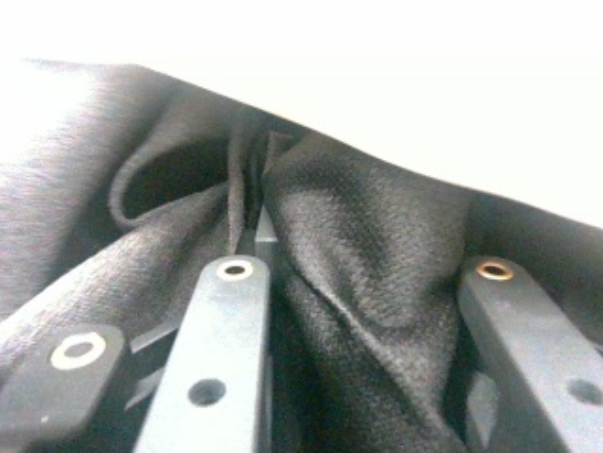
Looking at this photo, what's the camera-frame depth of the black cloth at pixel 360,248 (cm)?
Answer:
8.8cm.
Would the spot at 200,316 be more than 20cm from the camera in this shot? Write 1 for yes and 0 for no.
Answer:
0
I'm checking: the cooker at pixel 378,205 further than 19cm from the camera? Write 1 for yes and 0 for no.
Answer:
I can't tell, because I don't see any cooker.
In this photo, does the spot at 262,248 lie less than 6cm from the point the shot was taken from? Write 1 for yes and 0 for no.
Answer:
0
